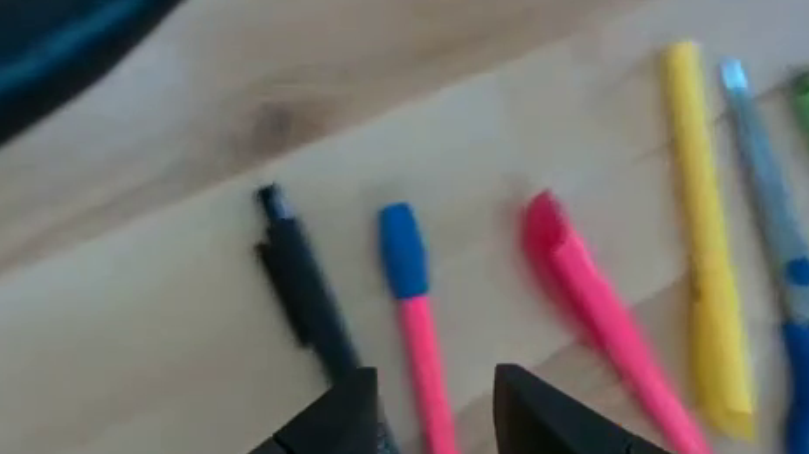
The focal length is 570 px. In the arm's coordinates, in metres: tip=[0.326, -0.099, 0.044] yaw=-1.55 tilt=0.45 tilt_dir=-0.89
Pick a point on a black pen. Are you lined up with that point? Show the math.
Black pen: pixel (306, 302)
Going straight down, the gripper lands at: (357, 350)
Gap right in the picture ≈ -0.015 m
Gap up in the picture ≈ 0.014 m
Picture right, in the arm's axes = (cos(yaw), sin(yaw)) = (cos(-1.55), sin(-1.55)) = (0.021, -1.000)
Picture up, in the arm's axes = (-sin(yaw), cos(yaw)) = (1.000, 0.021)
Move = gap right × picture right + gap up × picture up = -0.015 × (0.021, -1.000) + 0.014 × (1.000, 0.021) = (0.014, 0.015) m
Goal = tip + move = (0.326, -0.099) + (0.014, 0.015) = (0.340, -0.084) m
Length of the move = √(0.014² + 0.015²) = 0.021 m
Lined up (within 0.02 m)? 0.021 ≥ 0.02, so no
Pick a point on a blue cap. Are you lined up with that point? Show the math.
Blue cap: pixel (404, 254)
Going straight down, the gripper lands at: (357, 350)
Gap right in the picture ≈ 0.012 m
Gap up in the picture ≈ 0.027 m
Picture right, in the arm's axes = (cos(yaw), sin(yaw)) = (cos(-1.55), sin(-1.55)) = (0.021, -1.000)
Picture up, in the arm's axes = (-sin(yaw), cos(yaw)) = (1.000, 0.021)
Move = gap right × picture right + gap up × picture up = 0.012 × (0.021, -1.000) + 0.027 × (1.000, 0.021) = (0.027, -0.011) m
Goal = tip + move = (0.326, -0.099) + (0.027, -0.011) = (0.353, -0.110) m
Length of the move = √(0.027² + (-0.011)²) = 0.029 m
Lined up (within 0.02 m)? 0.029 ≥ 0.02, so no
